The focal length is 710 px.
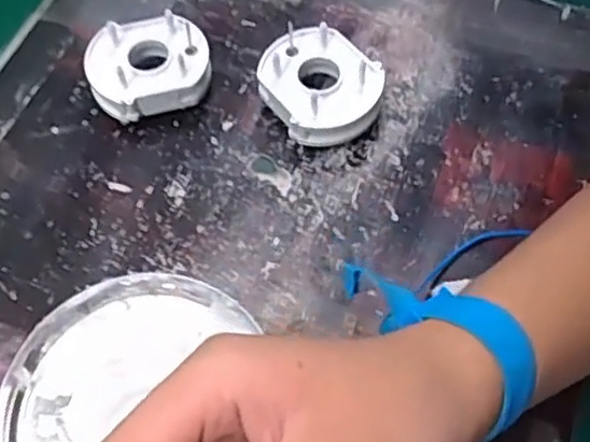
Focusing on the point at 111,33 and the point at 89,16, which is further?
the point at 89,16

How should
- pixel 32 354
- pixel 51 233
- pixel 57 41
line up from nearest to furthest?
pixel 32 354, pixel 51 233, pixel 57 41

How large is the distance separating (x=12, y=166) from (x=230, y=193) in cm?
12.9

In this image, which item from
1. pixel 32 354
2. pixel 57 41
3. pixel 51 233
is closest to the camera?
pixel 32 354

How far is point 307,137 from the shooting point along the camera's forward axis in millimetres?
389

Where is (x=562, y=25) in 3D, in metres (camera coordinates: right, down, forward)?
(0.172, -0.126, 0.448)

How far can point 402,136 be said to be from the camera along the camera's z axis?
40.9cm

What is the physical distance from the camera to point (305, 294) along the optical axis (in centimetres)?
36.7

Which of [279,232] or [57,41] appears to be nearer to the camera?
[279,232]

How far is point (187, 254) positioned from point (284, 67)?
121 mm

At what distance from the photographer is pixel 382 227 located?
0.382 metres

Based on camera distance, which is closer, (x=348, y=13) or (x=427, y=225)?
(x=427, y=225)

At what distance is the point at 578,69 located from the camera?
43.0cm

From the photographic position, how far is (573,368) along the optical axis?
0.299m

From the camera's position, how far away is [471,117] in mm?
416

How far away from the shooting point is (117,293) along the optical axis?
1.197ft

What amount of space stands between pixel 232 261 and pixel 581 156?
0.668ft

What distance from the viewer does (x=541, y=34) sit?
443mm

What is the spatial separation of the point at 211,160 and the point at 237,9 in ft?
0.395

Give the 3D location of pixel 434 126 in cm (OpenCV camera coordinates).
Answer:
(8.1, -5.5, 41.1)

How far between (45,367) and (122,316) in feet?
0.140

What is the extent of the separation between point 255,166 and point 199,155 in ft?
0.111

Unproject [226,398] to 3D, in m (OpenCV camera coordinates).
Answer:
(-0.020, 0.052, 0.215)
